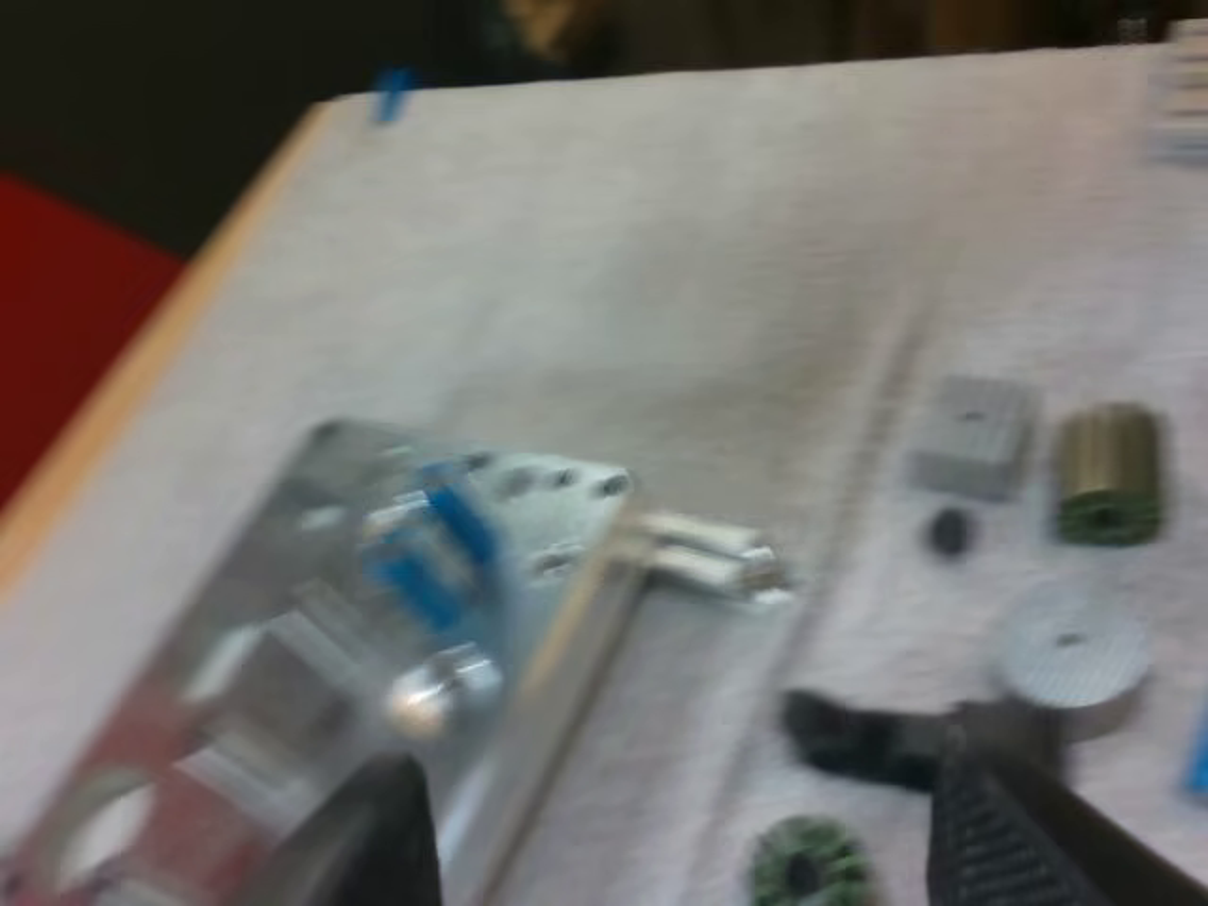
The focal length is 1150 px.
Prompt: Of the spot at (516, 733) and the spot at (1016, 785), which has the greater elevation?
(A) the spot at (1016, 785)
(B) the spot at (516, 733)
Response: (A) the spot at (1016, 785)

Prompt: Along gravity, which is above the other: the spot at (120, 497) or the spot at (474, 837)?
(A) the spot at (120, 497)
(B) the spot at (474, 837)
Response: (B) the spot at (474, 837)

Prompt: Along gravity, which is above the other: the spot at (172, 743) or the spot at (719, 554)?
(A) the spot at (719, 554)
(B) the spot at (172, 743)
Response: (B) the spot at (172, 743)

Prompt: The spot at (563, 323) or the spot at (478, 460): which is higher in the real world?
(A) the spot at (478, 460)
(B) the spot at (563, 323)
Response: (A) the spot at (478, 460)

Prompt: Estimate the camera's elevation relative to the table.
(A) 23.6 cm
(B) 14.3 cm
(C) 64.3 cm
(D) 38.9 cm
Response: (D) 38.9 cm

